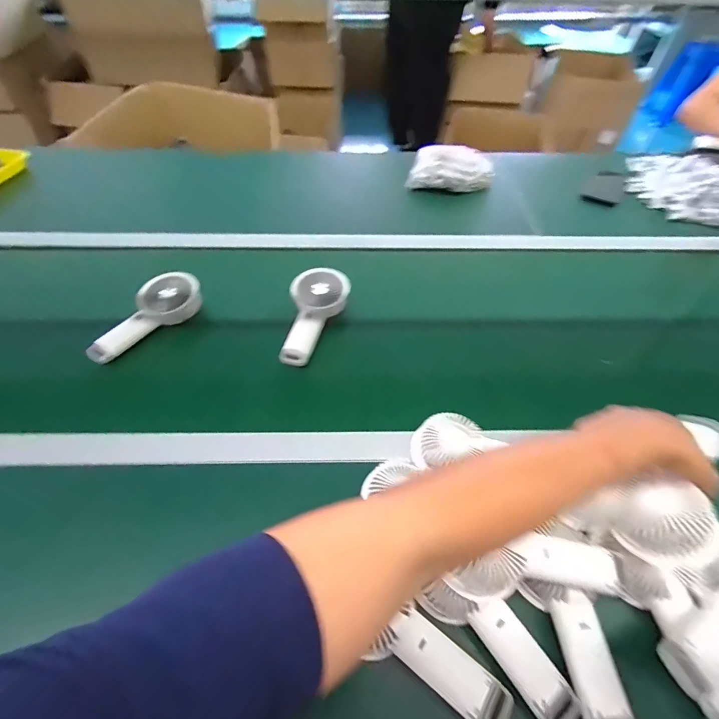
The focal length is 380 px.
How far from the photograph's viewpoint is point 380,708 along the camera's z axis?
42.8 cm

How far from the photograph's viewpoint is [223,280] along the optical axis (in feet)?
2.32

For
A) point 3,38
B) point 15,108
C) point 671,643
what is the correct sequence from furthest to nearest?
point 15,108
point 3,38
point 671,643

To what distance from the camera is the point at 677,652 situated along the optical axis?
32.1cm

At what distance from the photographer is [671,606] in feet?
1.20

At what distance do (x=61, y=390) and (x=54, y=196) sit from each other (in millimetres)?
544

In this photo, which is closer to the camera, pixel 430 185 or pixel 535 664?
pixel 535 664

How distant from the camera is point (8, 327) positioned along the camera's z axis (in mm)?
945

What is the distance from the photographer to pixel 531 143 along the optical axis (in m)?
1.87

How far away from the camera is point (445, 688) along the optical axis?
331 millimetres

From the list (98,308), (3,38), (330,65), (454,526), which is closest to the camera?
(454,526)

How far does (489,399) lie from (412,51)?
187.1 cm

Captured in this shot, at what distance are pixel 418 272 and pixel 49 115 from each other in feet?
7.61

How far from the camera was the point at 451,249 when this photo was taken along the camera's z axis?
681 mm

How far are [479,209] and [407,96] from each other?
144.9cm

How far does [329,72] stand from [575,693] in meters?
2.69

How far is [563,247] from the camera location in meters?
0.69

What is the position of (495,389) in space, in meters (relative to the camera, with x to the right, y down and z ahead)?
(0.251, 0.056, 0.702)

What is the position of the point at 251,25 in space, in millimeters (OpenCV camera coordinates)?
(-535, -1648, 1876)

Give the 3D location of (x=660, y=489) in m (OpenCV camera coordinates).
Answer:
(0.301, 0.130, 0.380)

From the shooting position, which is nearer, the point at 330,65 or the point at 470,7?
the point at 470,7

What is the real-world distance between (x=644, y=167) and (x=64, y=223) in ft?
5.07

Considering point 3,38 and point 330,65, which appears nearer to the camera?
point 3,38
